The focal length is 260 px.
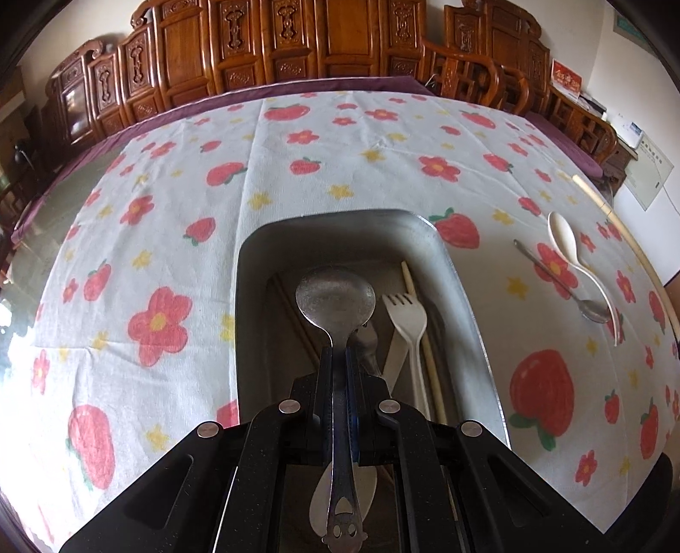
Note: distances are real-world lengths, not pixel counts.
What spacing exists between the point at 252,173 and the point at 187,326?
189mm

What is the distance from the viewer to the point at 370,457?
6.3 cm

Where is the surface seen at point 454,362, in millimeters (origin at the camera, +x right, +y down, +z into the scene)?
(71, 53, 147)

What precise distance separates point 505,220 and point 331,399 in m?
0.270

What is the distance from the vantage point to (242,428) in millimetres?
72

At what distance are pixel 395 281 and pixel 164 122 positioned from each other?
1.062 meters

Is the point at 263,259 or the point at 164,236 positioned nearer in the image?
the point at 263,259

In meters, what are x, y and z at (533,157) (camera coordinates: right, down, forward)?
(0.357, -0.227, 0.355)

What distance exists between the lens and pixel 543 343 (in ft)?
0.556

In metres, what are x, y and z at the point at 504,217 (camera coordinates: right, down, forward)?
(0.183, -0.068, 0.250)

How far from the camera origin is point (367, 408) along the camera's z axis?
7.9cm

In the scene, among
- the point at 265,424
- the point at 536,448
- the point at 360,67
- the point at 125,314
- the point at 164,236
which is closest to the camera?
the point at 265,424

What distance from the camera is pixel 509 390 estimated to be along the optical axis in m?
0.150

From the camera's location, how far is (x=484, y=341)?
173mm

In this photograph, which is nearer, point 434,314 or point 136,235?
point 434,314

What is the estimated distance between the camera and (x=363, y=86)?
30.97 inches

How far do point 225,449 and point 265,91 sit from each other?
1.060 metres

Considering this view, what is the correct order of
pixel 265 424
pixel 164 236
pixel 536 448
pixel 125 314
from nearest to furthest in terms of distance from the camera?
pixel 265 424 < pixel 536 448 < pixel 125 314 < pixel 164 236

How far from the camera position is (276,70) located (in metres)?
0.830

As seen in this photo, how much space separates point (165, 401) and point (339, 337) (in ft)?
0.457

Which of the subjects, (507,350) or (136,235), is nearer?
(507,350)

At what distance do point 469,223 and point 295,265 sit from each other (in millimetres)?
177

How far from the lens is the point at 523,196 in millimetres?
278
